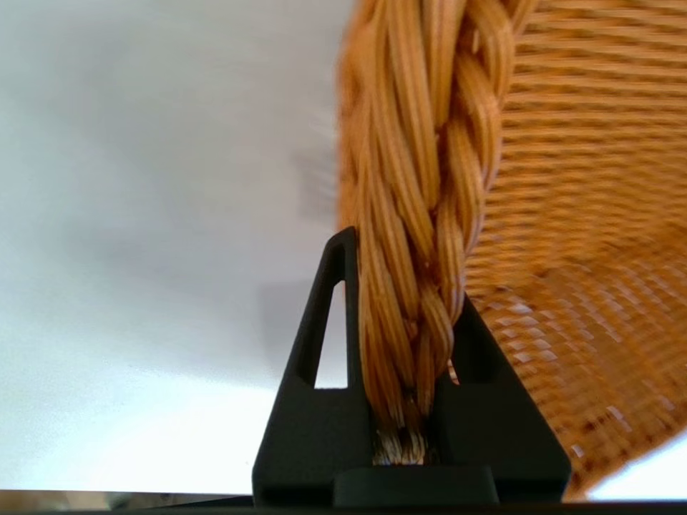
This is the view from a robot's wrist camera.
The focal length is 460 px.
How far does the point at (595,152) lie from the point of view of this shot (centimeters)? ~19.5 cm.
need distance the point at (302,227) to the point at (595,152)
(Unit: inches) ~5.1 in.
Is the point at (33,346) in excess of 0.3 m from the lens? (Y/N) N.
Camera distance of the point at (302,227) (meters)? ~0.183 m.
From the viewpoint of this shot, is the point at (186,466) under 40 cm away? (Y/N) Y.
